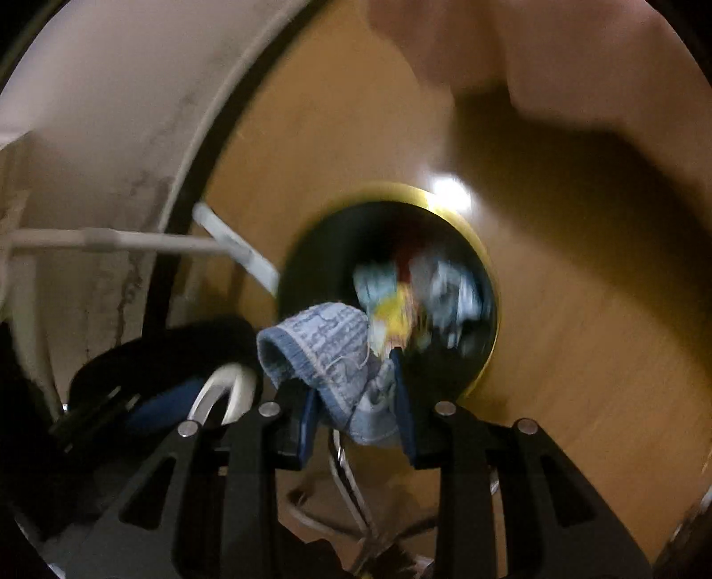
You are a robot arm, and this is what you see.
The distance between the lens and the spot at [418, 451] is 0.064m.
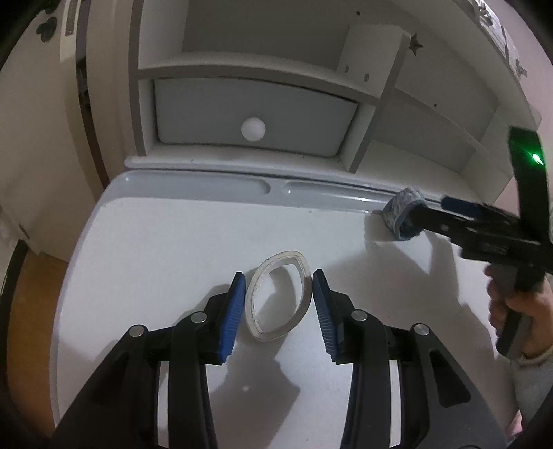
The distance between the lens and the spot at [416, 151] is 0.387m.
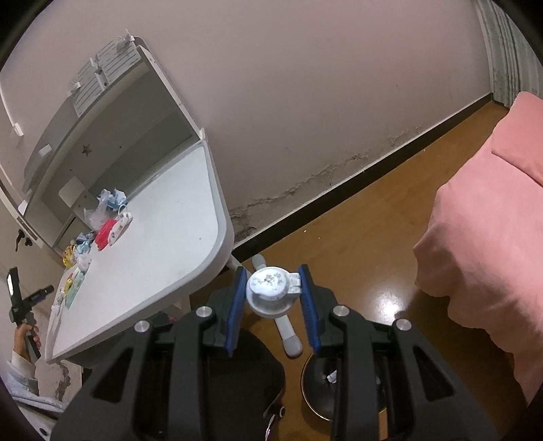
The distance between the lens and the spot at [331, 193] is 0.987m.
